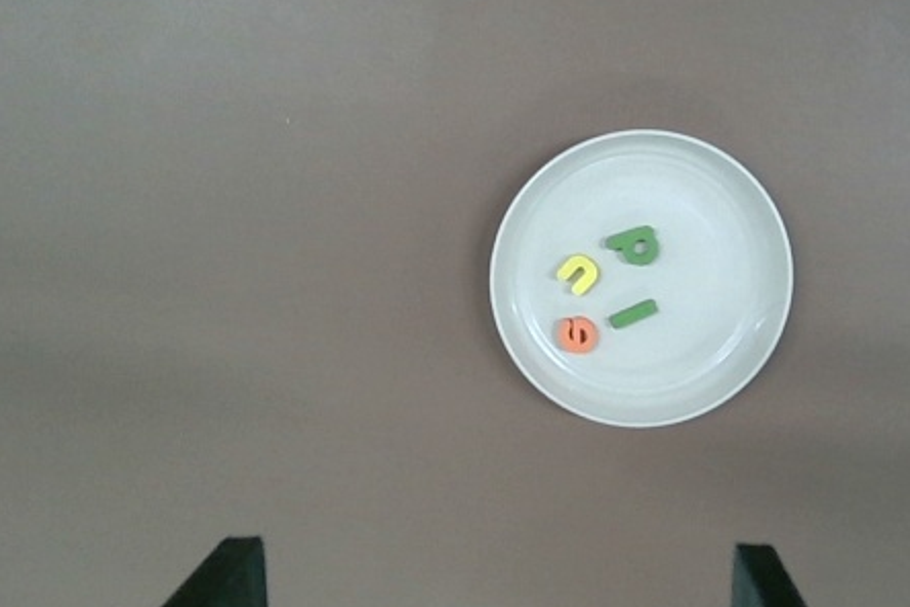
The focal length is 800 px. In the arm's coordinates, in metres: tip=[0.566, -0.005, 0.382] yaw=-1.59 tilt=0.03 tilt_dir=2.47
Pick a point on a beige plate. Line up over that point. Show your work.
Beige plate: pixel (718, 226)
Going straight down, the gripper lands at: (547, 281)
Offset right in the image ≈ 0.113 m
Offset up in the image ≈ 0.037 m
Image right, in the arm's axes = (cos(yaw), sin(yaw)) = (cos(-1.59), sin(-1.59)) = (-0.019, -1.000)
Image up, in the arm's axes = (-sin(yaw), cos(yaw)) = (1.000, -0.019)
Move = offset right · image right + offset up · image up = 0.113 · (-0.019, -1.000) + 0.037 · (1.000, -0.019) = (0.035, -0.114) m
Goal = tip + move = (0.566, -0.005) + (0.035, -0.114) = (0.601, -0.119) m
Length of the move = √(0.035² + (-0.114)²) = 0.119 m
Lined up to begin with (within 0.02 m)? 0.119 ≥ 0.02, so no
